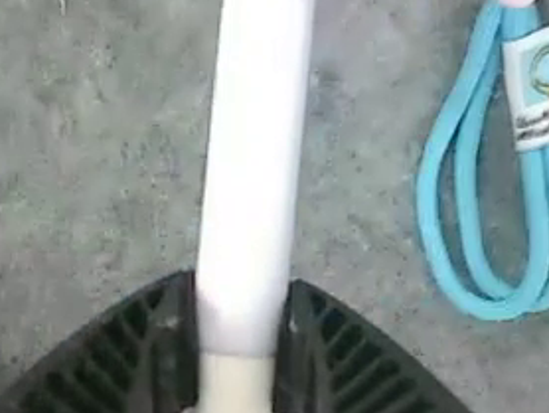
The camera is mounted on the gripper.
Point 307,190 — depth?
0.240 m

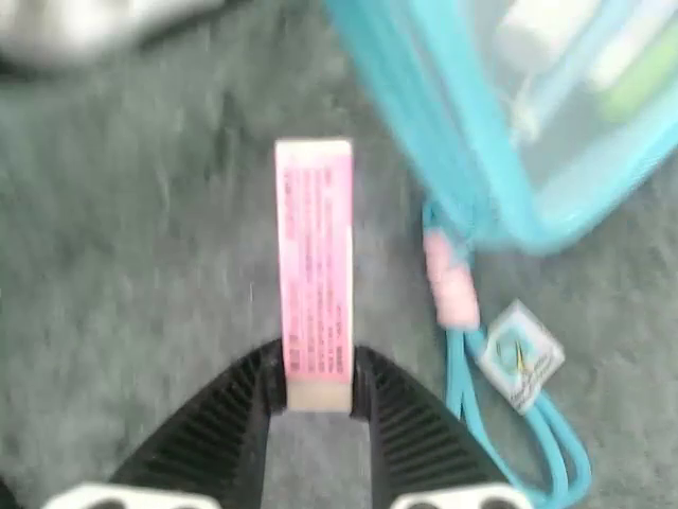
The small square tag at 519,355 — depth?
0.189 m

